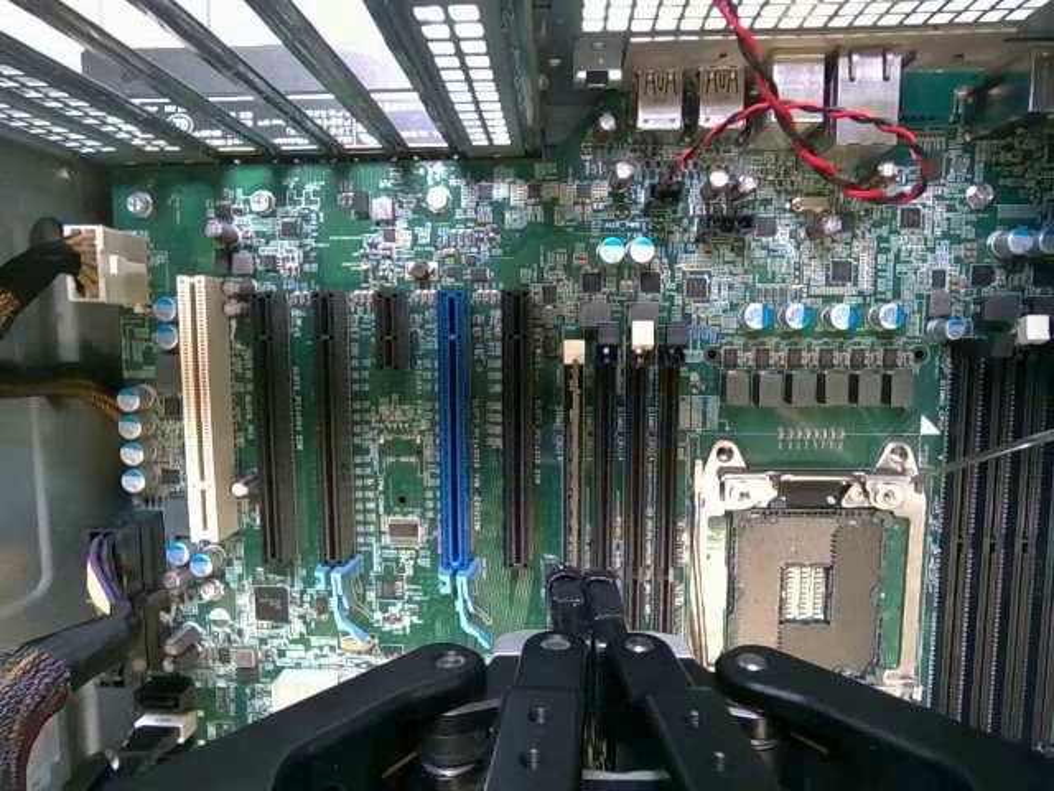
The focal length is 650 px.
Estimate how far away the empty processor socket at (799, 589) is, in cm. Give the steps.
True size ~ 4.7 cm
Edges: (732, 587), (877, 593)
Apparent size = sqrt((877 - 732)**2 + (593 - 587)**2) = 145 px
Distance = focal length * true size / apparent size = 650 * 4.7 / 145 = 21.1 cm
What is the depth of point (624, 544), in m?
0.216
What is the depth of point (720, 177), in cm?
19.2
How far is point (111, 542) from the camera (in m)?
0.197
